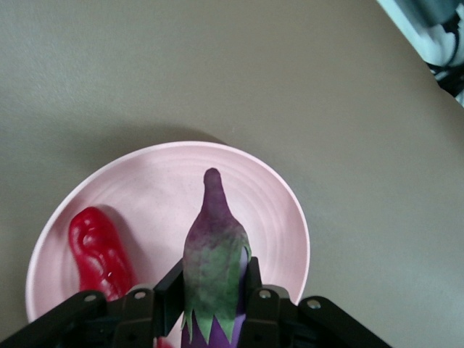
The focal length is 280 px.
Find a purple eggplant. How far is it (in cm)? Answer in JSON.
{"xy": [216, 249], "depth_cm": 12.7}
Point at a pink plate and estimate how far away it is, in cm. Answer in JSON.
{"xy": [148, 190], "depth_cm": 20.2}
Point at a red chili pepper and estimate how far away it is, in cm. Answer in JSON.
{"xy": [100, 257], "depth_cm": 17.4}
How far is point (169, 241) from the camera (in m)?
0.21
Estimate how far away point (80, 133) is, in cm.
18.5
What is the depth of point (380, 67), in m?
0.26
